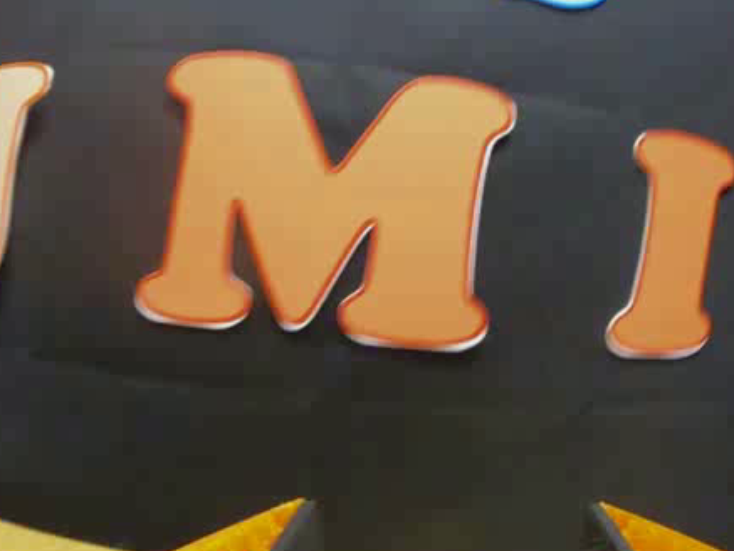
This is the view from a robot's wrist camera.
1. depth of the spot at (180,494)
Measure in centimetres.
about 58.5 centimetres
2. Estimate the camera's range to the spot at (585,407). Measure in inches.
about 22.4 inches
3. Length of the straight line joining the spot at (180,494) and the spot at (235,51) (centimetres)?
about 58.5 centimetres
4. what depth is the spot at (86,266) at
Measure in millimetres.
about 538 millimetres
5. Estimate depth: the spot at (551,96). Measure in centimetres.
about 55.3 centimetres
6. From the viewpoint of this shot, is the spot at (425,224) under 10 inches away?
no
